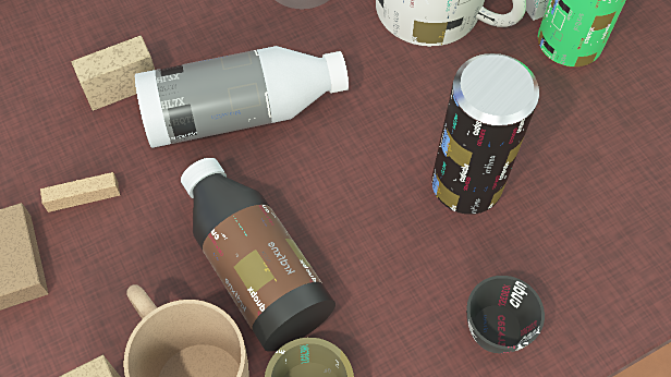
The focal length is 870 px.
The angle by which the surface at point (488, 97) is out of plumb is 90°.
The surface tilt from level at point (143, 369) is 86°.
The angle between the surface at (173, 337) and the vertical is 5°.
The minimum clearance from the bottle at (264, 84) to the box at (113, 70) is 0.9 centimetres.
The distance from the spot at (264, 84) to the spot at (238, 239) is 12.5 centimetres.
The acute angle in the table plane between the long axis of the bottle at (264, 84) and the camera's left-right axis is 14°.
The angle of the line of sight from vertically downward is 27°.
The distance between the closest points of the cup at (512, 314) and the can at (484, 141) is 6.2 centimetres.
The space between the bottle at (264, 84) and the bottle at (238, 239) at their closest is 2.8 centimetres.
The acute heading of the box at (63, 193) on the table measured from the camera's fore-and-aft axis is 74°.
